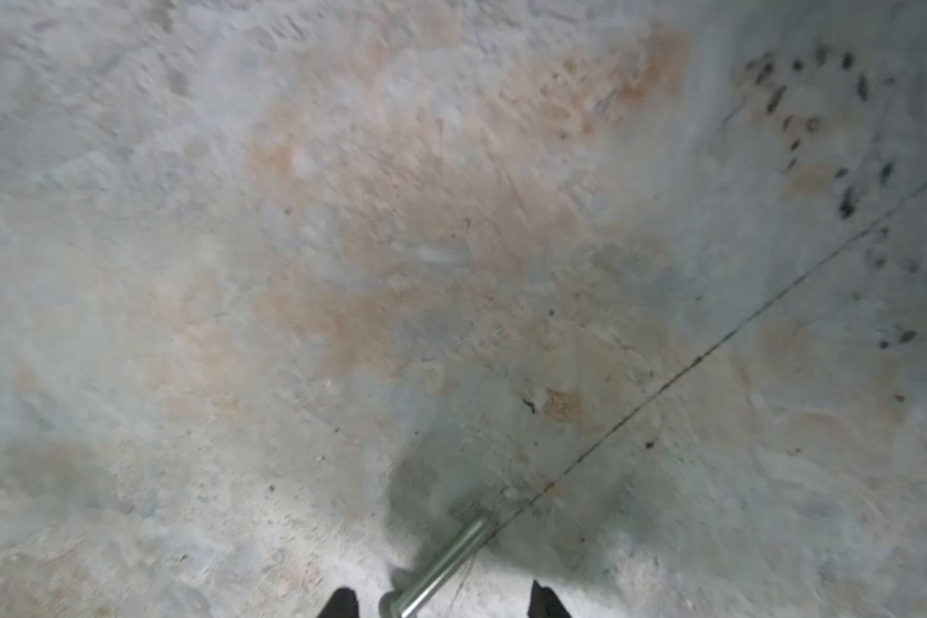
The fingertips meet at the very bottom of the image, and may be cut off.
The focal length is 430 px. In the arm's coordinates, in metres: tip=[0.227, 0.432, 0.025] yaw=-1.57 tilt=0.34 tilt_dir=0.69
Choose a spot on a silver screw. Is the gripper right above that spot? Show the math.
Silver screw: at (404, 601)
Going straight down, the gripper lands at: (446, 564)
Gap right in the picture: about -0.011 m
Gap up in the picture: about -0.013 m
Picture right, in the arm's axes = (cos(yaw), sin(yaw)) = (cos(-1.57), sin(-1.57)) = (0.001, -1.000)
Picture up, in the arm's axes = (-sin(yaw), cos(yaw)) = (1.000, 0.001)
Move = gap right * picture right + gap up * picture up = -0.011 * (0.001, -1.000) + (-0.013) * (1.000, 0.001) = (-0.013, 0.011) m
Goal = tip + move = (0.227, 0.432) + (-0.013, 0.011) = (0.214, 0.443) m
Distance to move = sqrt((-0.013)^2 + 0.011^2) = 0.017 m
Lined up (within 0.02 m)? 0.017 < 0.02, so yes
